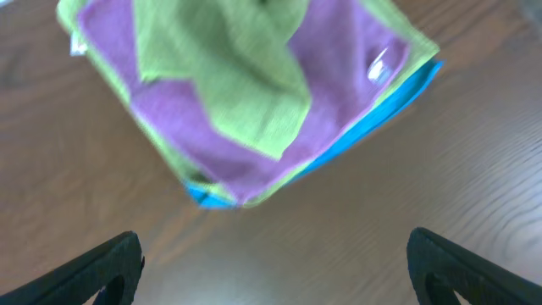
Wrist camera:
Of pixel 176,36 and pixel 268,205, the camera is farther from pixel 268,205.
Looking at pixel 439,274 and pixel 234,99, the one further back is pixel 234,99.
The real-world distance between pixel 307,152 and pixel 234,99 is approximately 3 inches.
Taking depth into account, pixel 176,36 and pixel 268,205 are 7 inches apart.
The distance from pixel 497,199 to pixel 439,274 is 11 inches.
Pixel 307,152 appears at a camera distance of 10 inches.
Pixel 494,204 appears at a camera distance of 11 inches.
